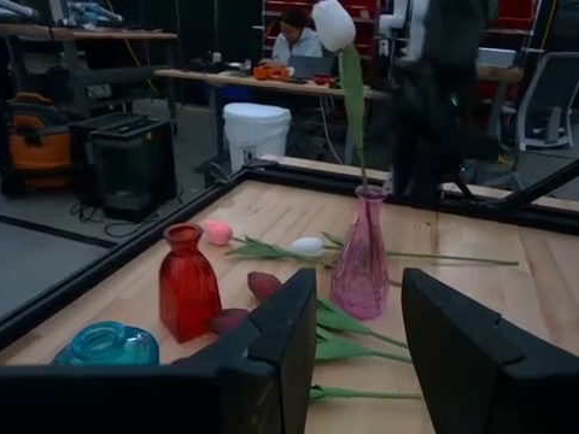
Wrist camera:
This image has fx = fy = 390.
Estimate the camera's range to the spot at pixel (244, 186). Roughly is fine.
80 cm.
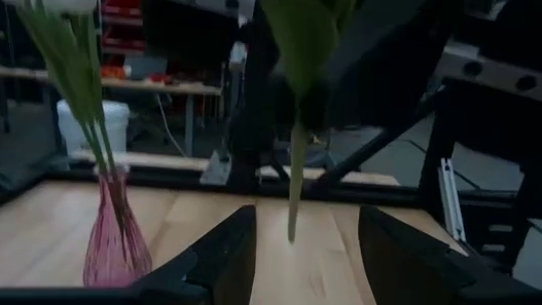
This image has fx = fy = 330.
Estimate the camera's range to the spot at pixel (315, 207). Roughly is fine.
61 cm.
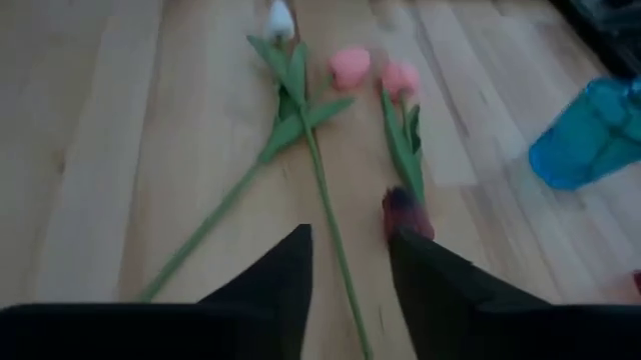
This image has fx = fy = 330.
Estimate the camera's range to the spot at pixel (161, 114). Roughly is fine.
26 cm.
